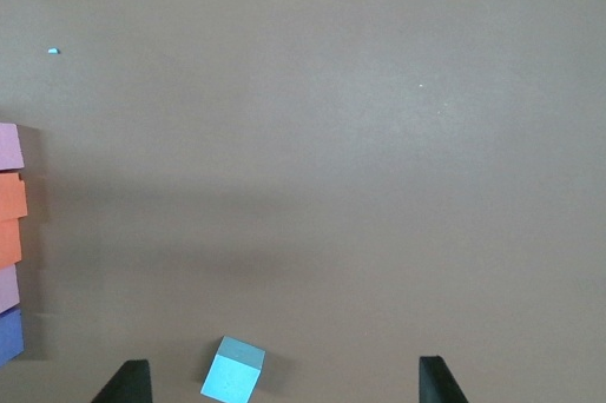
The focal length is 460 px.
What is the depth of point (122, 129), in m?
0.602
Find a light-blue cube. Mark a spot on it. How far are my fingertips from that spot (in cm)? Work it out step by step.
Where the fingertips would meet: at (286, 363), depth ≈ 16.4 cm
Light-blue cube: at (236, 367), depth ≈ 58.1 cm
Ahead = object depth - fingertip depth = 58.1 - 16.4 = 41.7 cm
Right of the fingertips ≈ -9.1 cm
Down from the fingertips ≈ 15.7 cm
Total distance = √(ahead² + right² + down²) = √(41.7² + (-9.1)² + 15.7²) = 45.5 cm
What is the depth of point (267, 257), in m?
0.622
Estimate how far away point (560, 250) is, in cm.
62.2
